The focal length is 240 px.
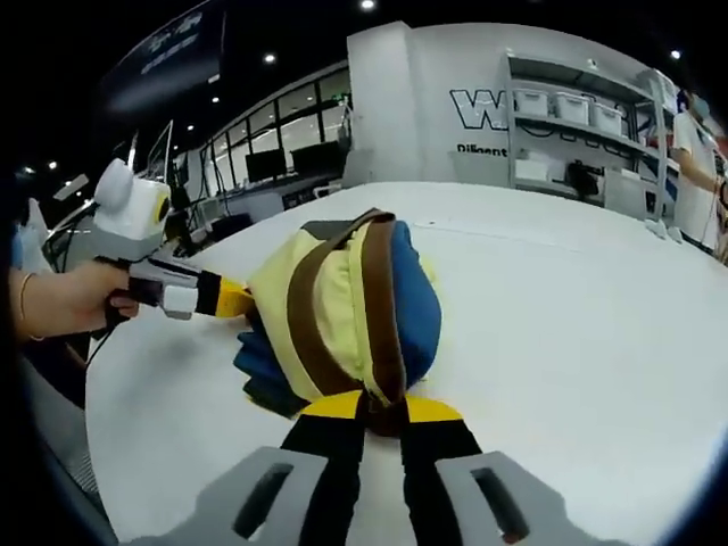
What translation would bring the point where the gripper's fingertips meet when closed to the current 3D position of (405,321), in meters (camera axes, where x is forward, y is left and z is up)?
(0.002, -0.004, 0.035)

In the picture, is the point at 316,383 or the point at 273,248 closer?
the point at 316,383

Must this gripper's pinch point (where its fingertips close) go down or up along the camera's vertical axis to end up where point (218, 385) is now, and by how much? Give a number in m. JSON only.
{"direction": "down", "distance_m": 0.022}

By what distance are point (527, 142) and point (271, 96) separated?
13.164 feet

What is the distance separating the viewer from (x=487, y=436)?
10.2 cm

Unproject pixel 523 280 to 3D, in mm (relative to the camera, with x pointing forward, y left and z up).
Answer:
(228, -160, 5)

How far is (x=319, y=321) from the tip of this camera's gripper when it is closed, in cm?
5.7

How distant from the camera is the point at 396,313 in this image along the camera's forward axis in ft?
0.430

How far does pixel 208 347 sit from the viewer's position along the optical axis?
0.595ft

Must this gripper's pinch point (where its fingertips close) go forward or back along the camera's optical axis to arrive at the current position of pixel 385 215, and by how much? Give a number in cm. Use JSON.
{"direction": "forward", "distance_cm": 4.2}

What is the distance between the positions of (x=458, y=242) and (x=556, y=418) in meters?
0.274

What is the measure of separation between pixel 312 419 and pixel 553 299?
0.233 metres

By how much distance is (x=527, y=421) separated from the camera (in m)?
0.102

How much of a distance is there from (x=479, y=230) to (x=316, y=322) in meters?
0.332

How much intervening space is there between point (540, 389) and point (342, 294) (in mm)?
143

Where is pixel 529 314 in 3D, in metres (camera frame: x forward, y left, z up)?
(0.182, -0.135, -0.027)

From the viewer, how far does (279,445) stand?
107 millimetres

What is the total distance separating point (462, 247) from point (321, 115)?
3.804m

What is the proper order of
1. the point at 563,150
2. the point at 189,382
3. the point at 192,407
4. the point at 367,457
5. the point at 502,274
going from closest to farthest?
the point at 367,457, the point at 192,407, the point at 189,382, the point at 502,274, the point at 563,150

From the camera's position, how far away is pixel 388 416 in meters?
0.108

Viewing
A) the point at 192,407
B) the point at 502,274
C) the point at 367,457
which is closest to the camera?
the point at 367,457

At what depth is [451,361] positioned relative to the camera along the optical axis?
15.4 cm

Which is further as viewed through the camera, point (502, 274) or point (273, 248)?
point (273, 248)

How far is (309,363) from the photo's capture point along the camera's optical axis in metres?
0.126

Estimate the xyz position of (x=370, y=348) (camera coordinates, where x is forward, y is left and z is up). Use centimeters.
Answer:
(12.3, 0.4, -3.4)

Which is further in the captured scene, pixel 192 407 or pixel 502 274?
pixel 502 274

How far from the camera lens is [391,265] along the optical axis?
0.146 metres
